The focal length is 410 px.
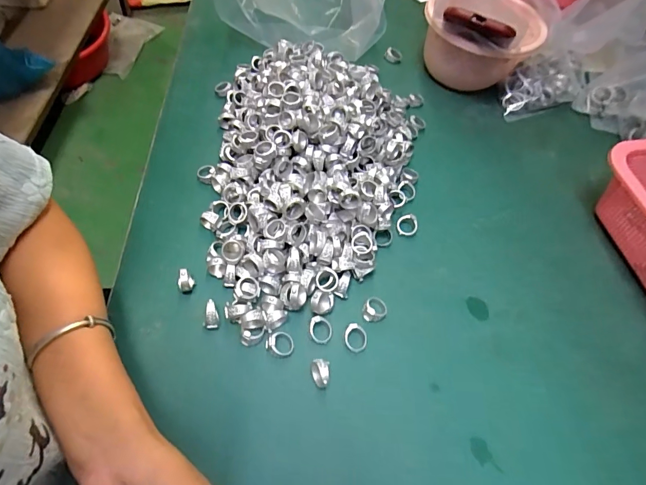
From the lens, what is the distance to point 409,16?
641 mm

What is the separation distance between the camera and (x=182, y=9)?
1.601m

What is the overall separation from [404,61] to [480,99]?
0.118 metres

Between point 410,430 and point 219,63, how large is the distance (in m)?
0.491

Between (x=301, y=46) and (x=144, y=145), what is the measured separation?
940 millimetres

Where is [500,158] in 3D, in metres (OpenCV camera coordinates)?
(0.216, -0.108, 0.540)

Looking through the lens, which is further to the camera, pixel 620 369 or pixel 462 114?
pixel 462 114

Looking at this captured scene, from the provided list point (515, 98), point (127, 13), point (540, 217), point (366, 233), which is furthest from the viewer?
point (127, 13)

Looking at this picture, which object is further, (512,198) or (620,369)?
(512,198)

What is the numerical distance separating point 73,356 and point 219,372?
123 millimetres

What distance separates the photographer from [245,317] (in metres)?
0.353

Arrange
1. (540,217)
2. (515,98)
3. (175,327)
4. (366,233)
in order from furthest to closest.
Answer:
(515,98) > (540,217) > (366,233) > (175,327)

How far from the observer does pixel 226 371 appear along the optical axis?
35.6 cm

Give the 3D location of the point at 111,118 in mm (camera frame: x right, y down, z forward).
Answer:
(-775, -452, 1365)

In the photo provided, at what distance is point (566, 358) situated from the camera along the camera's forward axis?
1.379 ft

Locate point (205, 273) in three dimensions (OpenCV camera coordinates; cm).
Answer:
(-11.5, 2.9, 38.8)

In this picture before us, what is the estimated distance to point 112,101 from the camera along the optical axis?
55.55 inches

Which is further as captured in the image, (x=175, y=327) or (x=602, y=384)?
(x=602, y=384)

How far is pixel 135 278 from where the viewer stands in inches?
14.82

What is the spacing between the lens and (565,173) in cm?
54.2

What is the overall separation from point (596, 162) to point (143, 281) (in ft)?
1.819

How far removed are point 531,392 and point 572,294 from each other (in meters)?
0.126

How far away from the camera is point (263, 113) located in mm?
454
